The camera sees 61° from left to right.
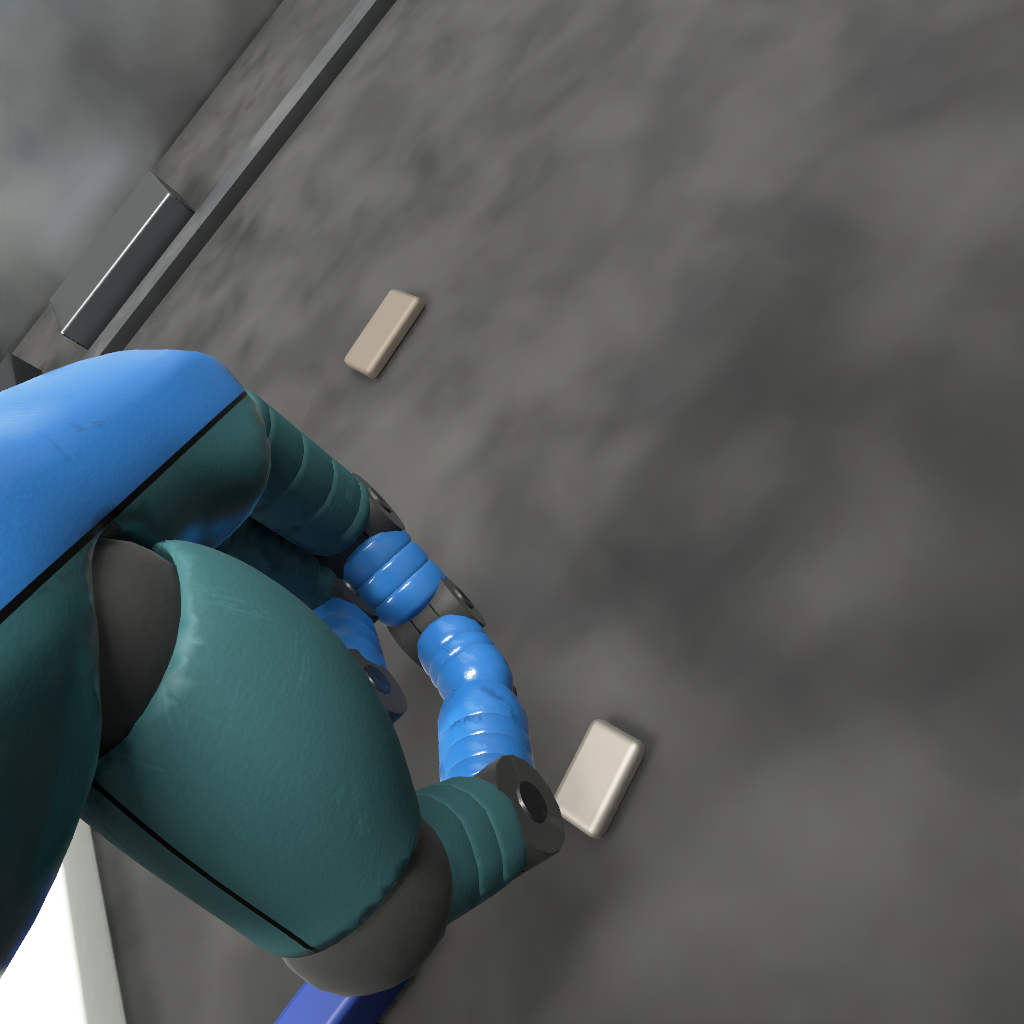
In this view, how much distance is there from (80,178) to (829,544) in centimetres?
57.4

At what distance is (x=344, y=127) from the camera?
42.4 centimetres

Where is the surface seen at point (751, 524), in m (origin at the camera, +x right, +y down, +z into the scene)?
(0.053, 0.003, 0.192)

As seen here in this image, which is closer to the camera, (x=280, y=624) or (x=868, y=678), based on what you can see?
(x=280, y=624)

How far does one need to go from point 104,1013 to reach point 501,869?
0.18m

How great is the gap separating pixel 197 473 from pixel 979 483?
141mm

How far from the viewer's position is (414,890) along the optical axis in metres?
0.10

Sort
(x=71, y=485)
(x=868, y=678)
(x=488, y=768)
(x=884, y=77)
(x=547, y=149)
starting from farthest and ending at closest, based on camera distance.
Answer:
(x=547, y=149), (x=884, y=77), (x=868, y=678), (x=488, y=768), (x=71, y=485)

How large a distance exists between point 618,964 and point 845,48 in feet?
0.78

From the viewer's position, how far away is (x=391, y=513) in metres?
0.17

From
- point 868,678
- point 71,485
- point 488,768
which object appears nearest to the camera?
point 71,485

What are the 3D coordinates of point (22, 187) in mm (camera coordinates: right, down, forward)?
(-315, -209, 559)

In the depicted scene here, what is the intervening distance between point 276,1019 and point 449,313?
0.21 m

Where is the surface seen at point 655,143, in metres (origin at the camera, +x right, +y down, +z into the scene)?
(0.045, -0.115, 0.271)

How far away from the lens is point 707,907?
0.16m

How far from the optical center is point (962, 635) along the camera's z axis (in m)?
0.16

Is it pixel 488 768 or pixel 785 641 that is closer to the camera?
pixel 488 768

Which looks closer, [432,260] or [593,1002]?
[593,1002]

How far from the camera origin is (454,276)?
0.31m

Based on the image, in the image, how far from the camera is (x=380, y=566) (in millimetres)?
166

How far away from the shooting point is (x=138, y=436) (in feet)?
0.32

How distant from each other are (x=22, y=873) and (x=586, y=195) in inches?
10.21

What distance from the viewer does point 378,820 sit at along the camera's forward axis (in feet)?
0.31
